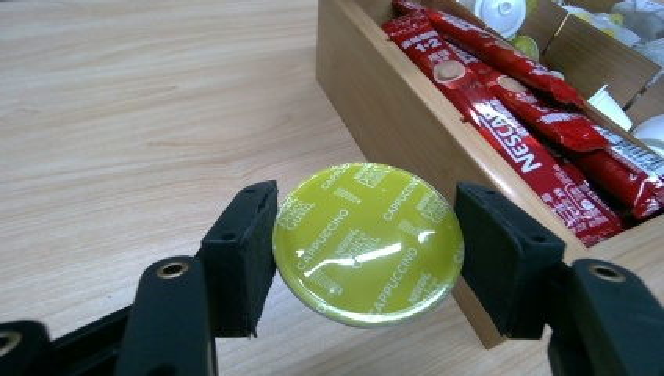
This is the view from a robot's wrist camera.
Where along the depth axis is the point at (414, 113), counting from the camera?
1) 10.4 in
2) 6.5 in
2
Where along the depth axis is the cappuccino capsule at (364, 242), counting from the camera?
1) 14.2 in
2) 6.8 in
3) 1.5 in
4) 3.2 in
4
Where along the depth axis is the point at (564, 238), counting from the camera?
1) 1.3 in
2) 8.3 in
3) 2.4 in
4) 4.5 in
4
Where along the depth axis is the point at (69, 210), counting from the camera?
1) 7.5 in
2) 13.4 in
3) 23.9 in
1
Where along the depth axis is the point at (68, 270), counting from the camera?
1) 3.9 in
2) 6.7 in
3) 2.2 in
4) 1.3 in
2
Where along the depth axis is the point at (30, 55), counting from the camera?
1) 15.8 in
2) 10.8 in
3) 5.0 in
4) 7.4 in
2
